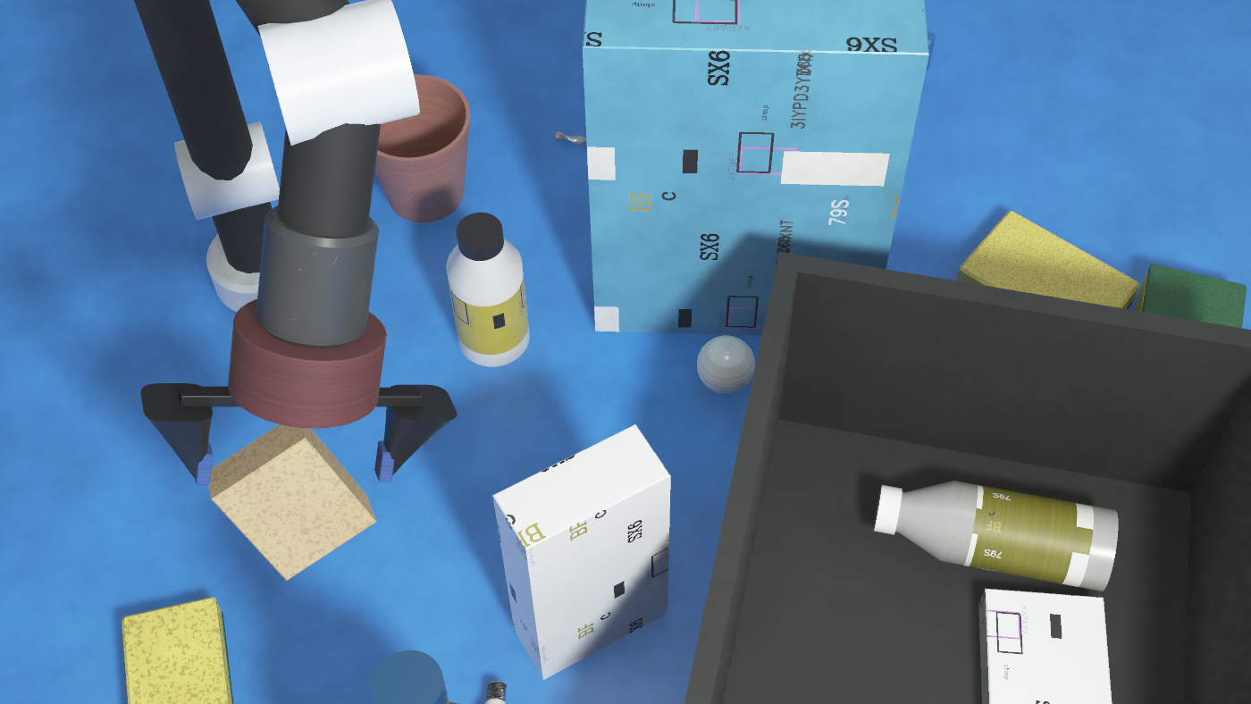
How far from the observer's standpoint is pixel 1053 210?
1215 millimetres

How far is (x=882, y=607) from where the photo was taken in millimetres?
1034

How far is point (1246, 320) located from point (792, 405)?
0.34m

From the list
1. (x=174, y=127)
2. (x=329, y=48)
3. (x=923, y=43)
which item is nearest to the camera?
(x=329, y=48)

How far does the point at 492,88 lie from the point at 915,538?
50.5cm

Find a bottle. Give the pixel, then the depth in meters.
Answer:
[1005, 531], 1.009 meters

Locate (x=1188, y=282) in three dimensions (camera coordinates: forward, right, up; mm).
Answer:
(1135, 391, 48)

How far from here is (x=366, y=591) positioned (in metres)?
1.05

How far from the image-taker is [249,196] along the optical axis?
1.07m

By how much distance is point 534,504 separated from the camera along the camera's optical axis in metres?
0.88

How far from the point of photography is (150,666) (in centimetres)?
99.4

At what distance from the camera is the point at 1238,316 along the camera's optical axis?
111.8 cm

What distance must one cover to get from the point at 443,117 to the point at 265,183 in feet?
0.59

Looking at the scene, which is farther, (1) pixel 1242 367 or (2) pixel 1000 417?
(2) pixel 1000 417

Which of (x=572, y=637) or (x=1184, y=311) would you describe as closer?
(x=572, y=637)

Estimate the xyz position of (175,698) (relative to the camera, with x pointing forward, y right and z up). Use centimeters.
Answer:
(98.3, -27.0, -20.8)

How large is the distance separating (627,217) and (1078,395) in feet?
1.00

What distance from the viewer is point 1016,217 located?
118.1 centimetres
